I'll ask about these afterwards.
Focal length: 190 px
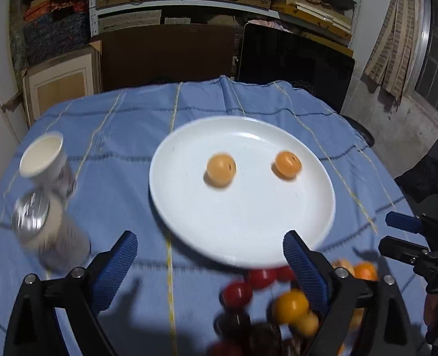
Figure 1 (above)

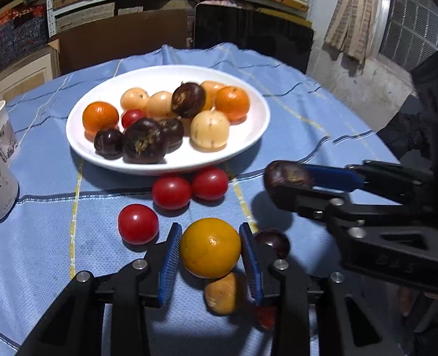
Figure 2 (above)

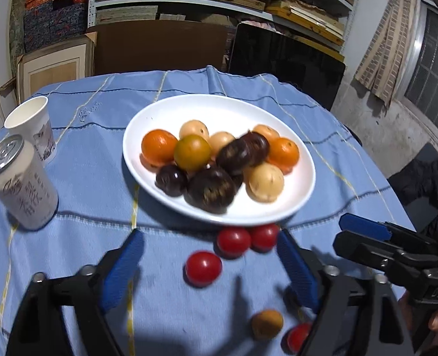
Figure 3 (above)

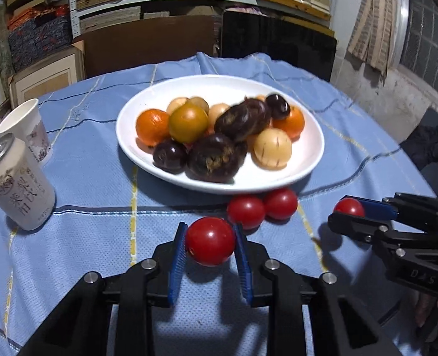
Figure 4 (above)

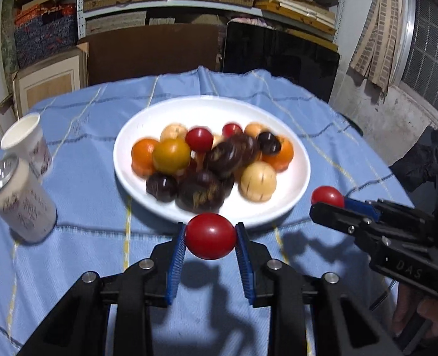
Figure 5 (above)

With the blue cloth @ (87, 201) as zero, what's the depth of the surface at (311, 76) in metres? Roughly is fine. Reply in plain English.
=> 1.02 metres more distance.
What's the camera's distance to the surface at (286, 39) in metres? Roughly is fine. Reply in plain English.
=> Looks like 0.97 metres.
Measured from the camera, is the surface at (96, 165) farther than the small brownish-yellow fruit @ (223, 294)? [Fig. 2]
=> yes
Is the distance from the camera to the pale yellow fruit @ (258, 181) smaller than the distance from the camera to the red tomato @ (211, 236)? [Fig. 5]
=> no
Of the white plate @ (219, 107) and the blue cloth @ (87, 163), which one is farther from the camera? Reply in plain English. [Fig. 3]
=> The white plate lies farther out.
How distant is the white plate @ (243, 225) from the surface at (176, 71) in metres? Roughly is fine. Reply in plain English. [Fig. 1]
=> My estimate is 1.12 metres.
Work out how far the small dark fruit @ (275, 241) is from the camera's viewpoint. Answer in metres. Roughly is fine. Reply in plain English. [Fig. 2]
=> That's 0.12 metres.
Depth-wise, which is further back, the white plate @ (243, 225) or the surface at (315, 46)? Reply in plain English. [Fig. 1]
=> The surface at (315, 46) is further away.
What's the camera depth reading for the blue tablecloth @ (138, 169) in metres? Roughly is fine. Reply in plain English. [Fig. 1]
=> About 0.27 metres from the camera.
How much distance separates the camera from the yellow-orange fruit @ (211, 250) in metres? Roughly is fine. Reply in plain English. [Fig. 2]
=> 0.10 metres.
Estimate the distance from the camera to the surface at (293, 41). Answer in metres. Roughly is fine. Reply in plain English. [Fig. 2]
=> The surface at (293, 41) sits about 1.20 metres away.
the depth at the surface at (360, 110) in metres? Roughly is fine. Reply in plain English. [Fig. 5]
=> About 1.18 metres.
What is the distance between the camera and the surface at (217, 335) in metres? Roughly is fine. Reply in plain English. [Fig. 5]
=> It's roughly 0.12 metres from the lens.
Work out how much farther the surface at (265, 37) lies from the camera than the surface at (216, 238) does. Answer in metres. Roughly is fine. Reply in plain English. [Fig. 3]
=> Something like 0.75 metres.
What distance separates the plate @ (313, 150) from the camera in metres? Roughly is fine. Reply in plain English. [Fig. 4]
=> It's roughly 0.20 metres from the lens.
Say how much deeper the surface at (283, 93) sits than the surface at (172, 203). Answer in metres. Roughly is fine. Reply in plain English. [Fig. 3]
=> Something like 0.36 metres.
